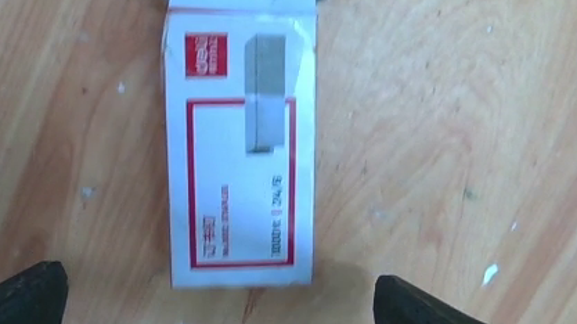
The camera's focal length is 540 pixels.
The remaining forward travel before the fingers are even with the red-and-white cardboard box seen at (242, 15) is 3.5 centimeters.
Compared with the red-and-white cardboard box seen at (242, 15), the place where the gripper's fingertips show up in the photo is lower.
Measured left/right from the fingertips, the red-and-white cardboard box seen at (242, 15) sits 0.6 centimeters right.
